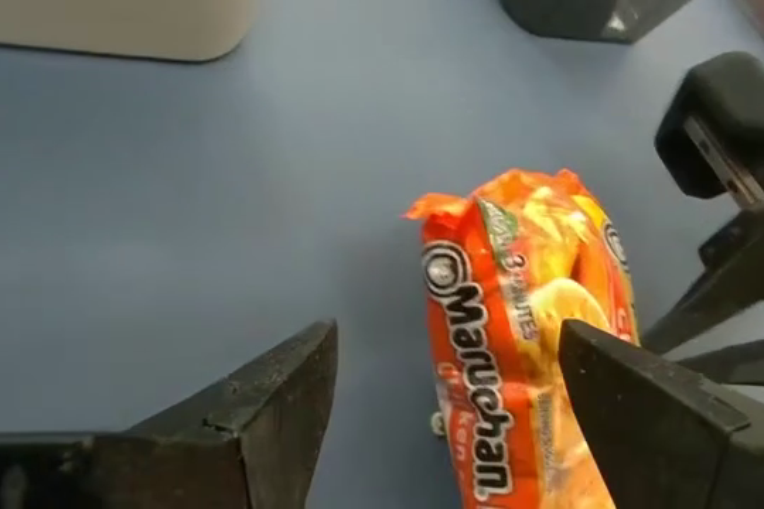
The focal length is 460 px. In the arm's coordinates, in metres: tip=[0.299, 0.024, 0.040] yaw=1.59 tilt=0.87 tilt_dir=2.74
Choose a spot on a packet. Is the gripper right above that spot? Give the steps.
Packet: at (527, 340)
Going straight down, the gripper lands at: (437, 344)
Offset right in the image ≈ 0.017 m
Offset up in the image ≈ 0.000 m
Image right, in the arm's axes = (cos(yaw), sin(yaw)) = (cos(1.59), sin(1.59)) = (-0.019, 1.000)
Image up, in the arm's axes = (-sin(yaw), cos(yaw)) = (-1.000, -0.019)
Move = offset right × image right + offset up × image up = 0.017 × (-0.019, 1.000) + 0.000 × (-1.000, -0.019) = (0.000, 0.017) m
New position = tip + move = (0.299, 0.024) + (0.000, 0.017) = (0.299, 0.041) m
Distance to move = √(0.000² + 0.017²) = 0.017 m
Lined up (within 0.02 m)? 0.017 < 0.02, so yes
